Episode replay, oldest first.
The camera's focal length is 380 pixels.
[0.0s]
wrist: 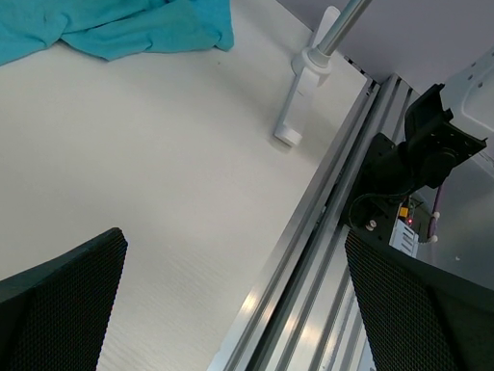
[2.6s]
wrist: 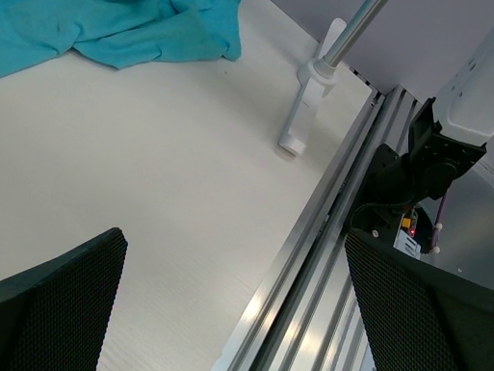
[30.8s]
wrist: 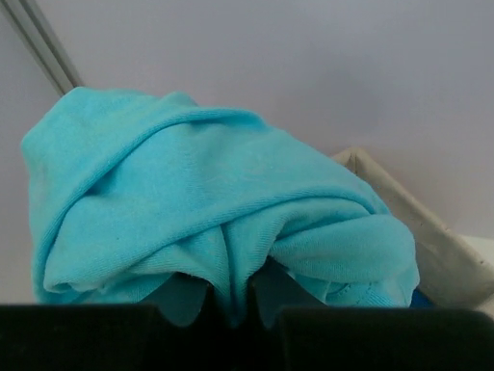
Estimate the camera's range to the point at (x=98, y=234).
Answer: 9.7 cm
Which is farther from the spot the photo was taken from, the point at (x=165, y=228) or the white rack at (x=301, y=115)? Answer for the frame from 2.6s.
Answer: the white rack at (x=301, y=115)
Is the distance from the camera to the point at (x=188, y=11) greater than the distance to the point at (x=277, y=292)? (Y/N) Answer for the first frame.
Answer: Y
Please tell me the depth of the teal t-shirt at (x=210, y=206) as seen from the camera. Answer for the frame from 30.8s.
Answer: 10.2 cm
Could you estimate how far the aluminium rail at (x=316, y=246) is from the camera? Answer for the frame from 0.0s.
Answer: 42.2 cm
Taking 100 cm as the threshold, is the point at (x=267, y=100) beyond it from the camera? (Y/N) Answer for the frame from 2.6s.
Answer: N
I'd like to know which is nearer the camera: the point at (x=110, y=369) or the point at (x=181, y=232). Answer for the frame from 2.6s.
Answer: the point at (x=110, y=369)
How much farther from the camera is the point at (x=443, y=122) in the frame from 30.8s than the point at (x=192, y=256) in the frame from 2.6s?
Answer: 9.1 cm
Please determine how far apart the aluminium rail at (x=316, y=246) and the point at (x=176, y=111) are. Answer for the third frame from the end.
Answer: 21.7 cm
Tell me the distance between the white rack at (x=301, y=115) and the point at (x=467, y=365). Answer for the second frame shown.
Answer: 45.4 cm
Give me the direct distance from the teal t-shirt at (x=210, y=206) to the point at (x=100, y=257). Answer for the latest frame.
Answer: 3.1 cm
